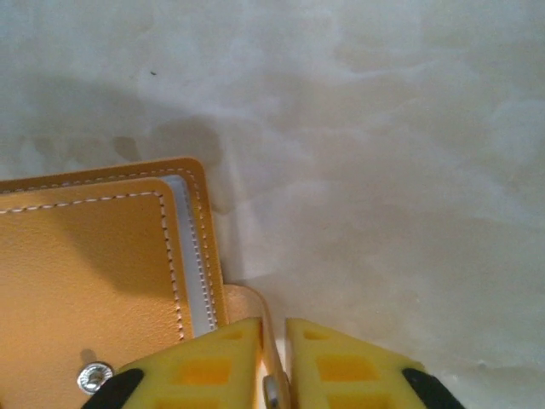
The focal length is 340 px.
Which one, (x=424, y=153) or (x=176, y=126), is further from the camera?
(x=176, y=126)

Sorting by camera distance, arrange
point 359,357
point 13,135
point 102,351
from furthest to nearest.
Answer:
point 13,135
point 102,351
point 359,357

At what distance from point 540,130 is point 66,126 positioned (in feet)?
0.456

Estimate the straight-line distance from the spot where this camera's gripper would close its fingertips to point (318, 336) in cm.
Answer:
1.9

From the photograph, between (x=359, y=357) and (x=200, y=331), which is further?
(x=200, y=331)

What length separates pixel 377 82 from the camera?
0.083 metres

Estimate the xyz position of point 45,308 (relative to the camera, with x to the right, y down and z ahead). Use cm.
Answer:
(-6.1, 2.7, 8.9)

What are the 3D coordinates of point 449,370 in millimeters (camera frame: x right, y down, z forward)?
(47, 43, 89)

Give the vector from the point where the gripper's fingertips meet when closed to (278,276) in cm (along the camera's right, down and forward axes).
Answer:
(0.1, -1.5, 0.7)

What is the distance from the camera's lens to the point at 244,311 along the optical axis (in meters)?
0.104

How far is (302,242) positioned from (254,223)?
15 millimetres

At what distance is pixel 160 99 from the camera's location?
4.05 inches

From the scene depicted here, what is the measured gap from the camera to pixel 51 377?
0.303 feet

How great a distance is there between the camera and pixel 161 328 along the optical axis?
0.092 m

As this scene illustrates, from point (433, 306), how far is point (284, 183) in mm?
51

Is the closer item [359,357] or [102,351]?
[359,357]

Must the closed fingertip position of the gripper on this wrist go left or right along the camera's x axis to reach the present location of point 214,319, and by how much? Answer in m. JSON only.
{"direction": "left", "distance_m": 0.018}

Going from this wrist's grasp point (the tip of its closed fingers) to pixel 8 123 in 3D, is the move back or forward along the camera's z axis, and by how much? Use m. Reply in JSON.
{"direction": "forward", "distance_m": 0.031}

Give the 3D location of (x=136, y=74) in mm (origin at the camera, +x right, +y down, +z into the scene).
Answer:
(-43, -42, 104)

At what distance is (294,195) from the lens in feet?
0.311

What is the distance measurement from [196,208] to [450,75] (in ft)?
0.239

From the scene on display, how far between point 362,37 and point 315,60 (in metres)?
0.013

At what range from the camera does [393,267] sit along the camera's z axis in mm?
89

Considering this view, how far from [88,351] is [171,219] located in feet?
0.147

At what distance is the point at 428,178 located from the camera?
0.083m

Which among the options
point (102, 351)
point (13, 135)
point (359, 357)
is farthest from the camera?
point (13, 135)

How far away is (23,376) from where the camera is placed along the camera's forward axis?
0.302 feet
